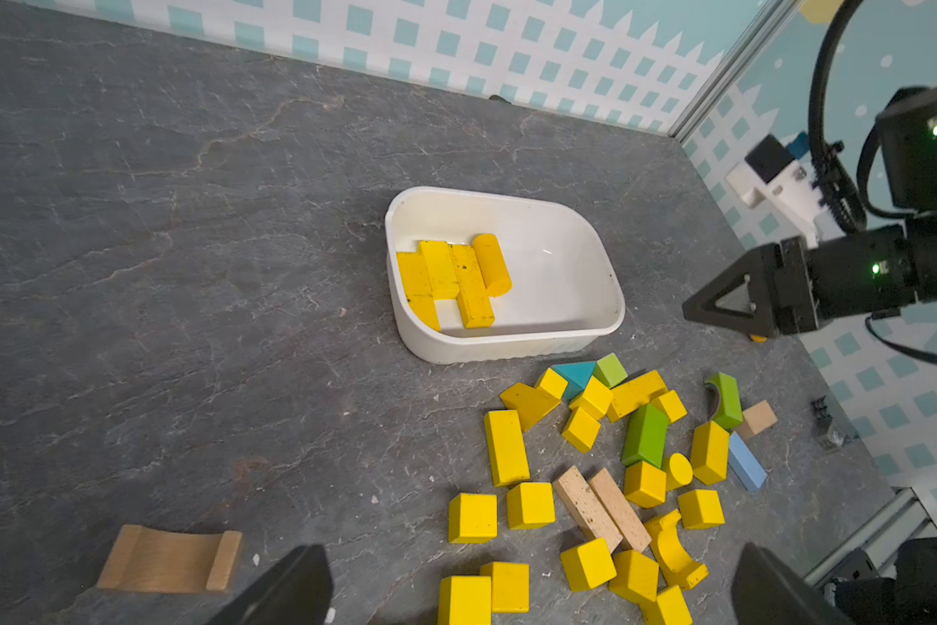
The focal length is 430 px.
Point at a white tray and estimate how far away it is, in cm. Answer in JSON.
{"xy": [562, 306], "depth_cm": 51.5}
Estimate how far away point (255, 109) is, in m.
0.455
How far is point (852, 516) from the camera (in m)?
0.575
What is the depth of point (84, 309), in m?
0.305
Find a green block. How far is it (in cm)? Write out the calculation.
Pixel: (648, 422)
Endpoints: (641, 461), (653, 405)
Size in the image = √((653 - 641)² + (461 - 405)²) = 57 px
Physical size ≈ 6.1 cm
Depth = focal length × physical size / size in the image = 430 × 6.1 / 57 = 46.0 cm
